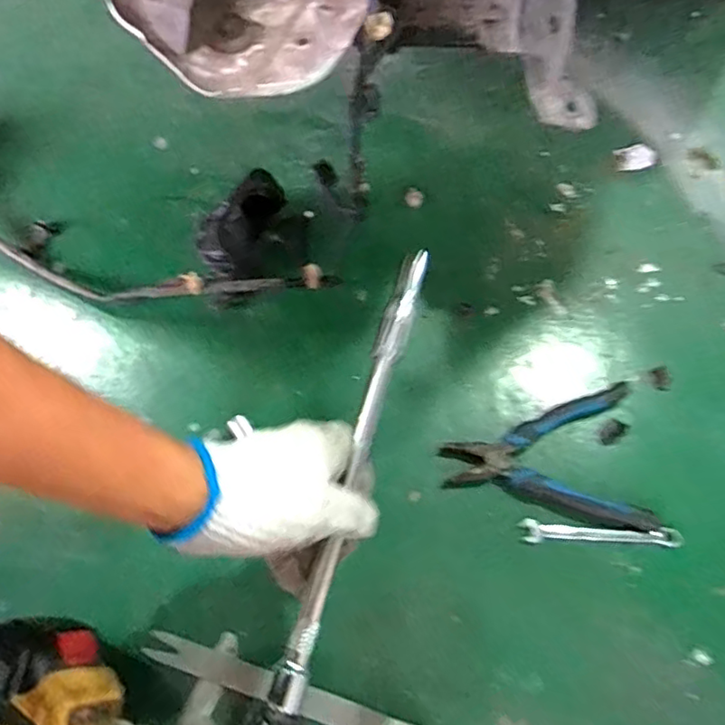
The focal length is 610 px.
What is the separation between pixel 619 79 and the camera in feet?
2.462

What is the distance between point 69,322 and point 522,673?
1.750ft

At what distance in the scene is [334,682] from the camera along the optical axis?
502 millimetres

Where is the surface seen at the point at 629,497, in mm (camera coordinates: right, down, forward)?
(237, 120, 543)

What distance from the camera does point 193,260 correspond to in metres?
0.637

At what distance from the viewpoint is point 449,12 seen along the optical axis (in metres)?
0.523

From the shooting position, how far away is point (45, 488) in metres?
0.280

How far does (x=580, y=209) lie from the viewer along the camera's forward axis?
0.676 meters

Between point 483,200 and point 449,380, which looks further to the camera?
point 483,200

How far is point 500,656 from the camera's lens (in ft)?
1.634

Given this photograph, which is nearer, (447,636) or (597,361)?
(447,636)

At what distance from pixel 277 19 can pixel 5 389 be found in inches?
12.22

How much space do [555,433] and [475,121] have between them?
0.380 meters

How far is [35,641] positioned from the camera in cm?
41.4

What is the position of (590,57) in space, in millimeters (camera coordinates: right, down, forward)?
(284, -379, 760)

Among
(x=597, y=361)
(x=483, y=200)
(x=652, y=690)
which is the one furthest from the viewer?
(x=483, y=200)

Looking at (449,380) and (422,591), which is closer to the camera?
(422,591)

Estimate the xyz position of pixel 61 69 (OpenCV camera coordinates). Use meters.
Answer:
(-0.363, -0.354, 0.739)

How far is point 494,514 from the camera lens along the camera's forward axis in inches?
21.54

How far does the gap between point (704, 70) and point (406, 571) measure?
700 mm

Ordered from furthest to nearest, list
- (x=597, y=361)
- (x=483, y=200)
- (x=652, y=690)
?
(x=483, y=200), (x=597, y=361), (x=652, y=690)

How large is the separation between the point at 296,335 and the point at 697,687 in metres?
0.460

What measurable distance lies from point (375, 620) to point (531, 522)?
0.526 ft
